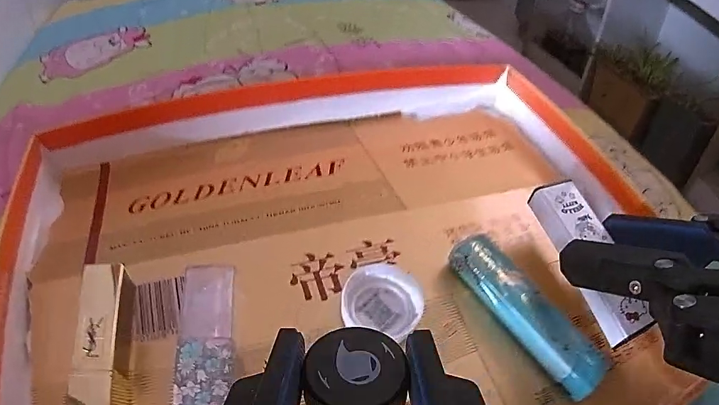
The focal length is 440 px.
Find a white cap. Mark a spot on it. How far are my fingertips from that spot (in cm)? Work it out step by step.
Where the fingertips would meet: pixel (356, 342), depth ≈ 13.1 cm
White cap: pixel (382, 307), depth ≈ 15.8 cm
Ahead = object depth - fingertip depth = 15.8 - 13.1 = 2.7 cm
Right of the fingertips ≈ 0.9 cm
Down from the fingertips ≈ -0.6 cm
Total distance = √(ahead² + right² + down²) = √(2.7² + 0.9² + (-0.6)²) = 2.9 cm
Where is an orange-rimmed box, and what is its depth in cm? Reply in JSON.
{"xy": [253, 92], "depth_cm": 22.5}
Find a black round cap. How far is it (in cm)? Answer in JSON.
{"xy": [355, 376], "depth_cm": 10.8}
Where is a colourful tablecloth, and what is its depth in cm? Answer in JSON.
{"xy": [224, 26], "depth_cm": 36.5}
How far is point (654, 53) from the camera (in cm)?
110.9
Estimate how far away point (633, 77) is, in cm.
108.2
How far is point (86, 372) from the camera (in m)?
0.12
